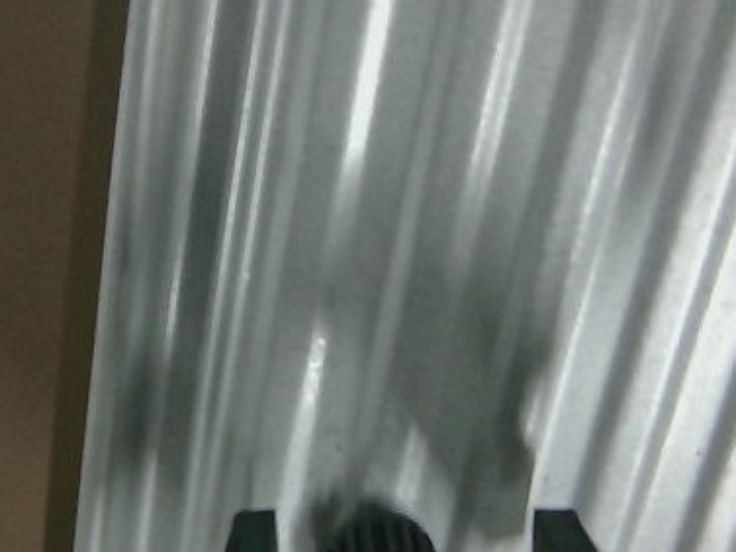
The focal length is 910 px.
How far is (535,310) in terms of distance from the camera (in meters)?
0.15

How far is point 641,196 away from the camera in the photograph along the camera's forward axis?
14.5 cm

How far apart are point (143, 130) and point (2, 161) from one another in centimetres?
2.5

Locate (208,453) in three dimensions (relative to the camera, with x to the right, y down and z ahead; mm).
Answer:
(-28, 31, 160)

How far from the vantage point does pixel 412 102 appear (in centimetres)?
14.0

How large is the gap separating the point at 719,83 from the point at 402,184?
0.05 meters

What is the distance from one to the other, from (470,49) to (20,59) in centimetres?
7.0

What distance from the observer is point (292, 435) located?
15.9 centimetres

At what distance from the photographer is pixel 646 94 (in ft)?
0.46

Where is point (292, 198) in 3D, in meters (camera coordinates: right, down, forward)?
(-0.012, -0.012, 0.145)

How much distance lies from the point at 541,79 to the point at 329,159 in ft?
0.11

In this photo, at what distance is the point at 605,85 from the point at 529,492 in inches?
2.82

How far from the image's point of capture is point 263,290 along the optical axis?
5.91 inches

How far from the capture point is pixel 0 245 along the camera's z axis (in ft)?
0.49

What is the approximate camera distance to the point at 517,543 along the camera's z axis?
167mm

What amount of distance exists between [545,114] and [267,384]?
0.210ft

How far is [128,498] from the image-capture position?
163mm

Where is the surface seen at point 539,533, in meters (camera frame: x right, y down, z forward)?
(0.028, 0.043, 0.154)
